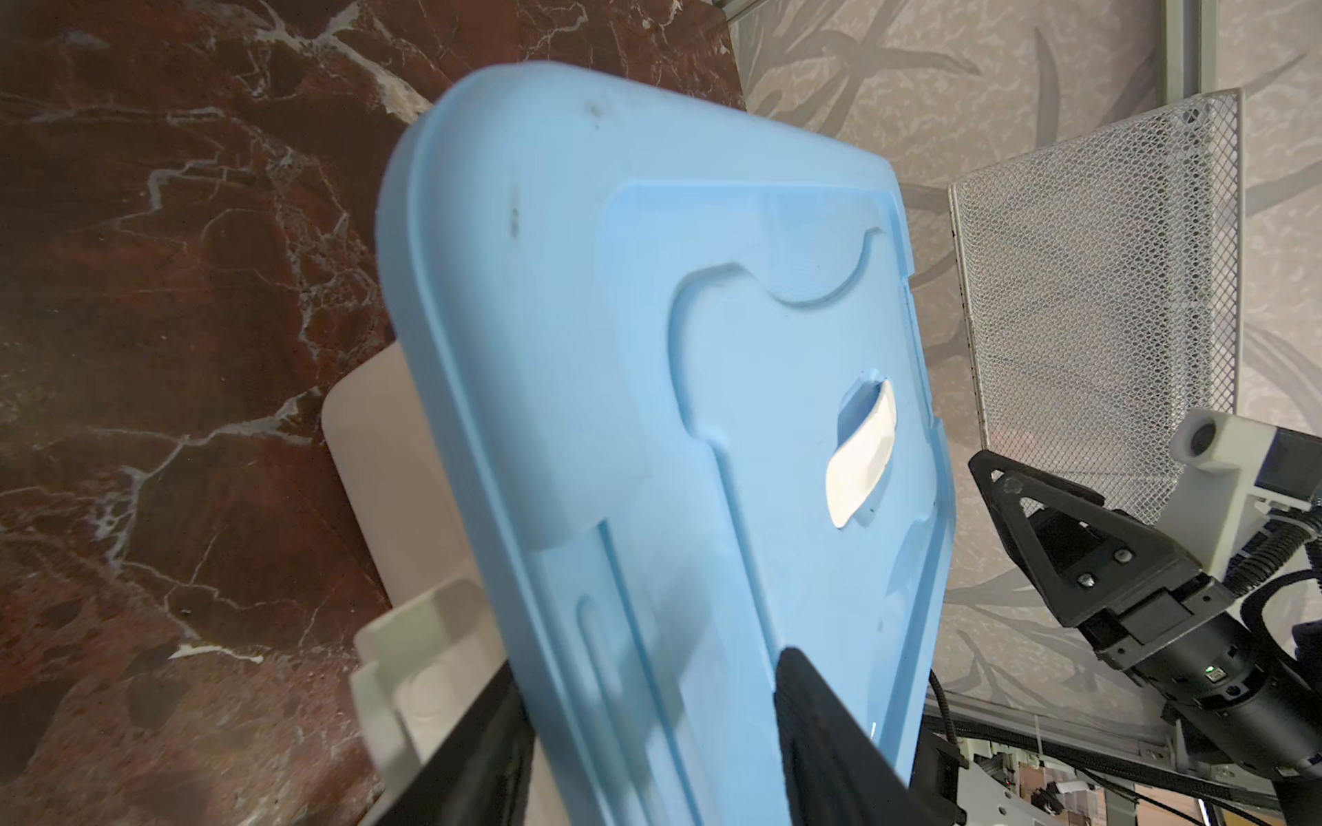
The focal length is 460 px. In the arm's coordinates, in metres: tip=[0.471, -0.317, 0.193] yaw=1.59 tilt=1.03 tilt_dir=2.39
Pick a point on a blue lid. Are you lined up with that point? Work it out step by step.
Blue lid: pixel (649, 259)
Where the gripper would land if lowered straight down: (654, 678)
Error right in the picture ~ -0.014 m
Error up in the picture ~ 0.077 m
Picture right, in the arm's axes = (cos(yaw), sin(yaw)) = (cos(1.59), sin(1.59)) = (-0.019, 1.000)
Picture up, in the arm's axes = (-sin(yaw), cos(yaw)) = (-1.000, -0.019)
Move = error right * picture right + error up * picture up = -0.014 * (-0.019, 1.000) + 0.077 * (-1.000, -0.019) = (-0.077, -0.015) m
Goal = tip + move = (0.471, -0.317) + (-0.077, -0.015) = (0.394, -0.332) m
Distance to move = sqrt((-0.077)**2 + (-0.015)**2) = 0.078 m
Lined up (within 0.02 m)? 0.078 >= 0.02, so no
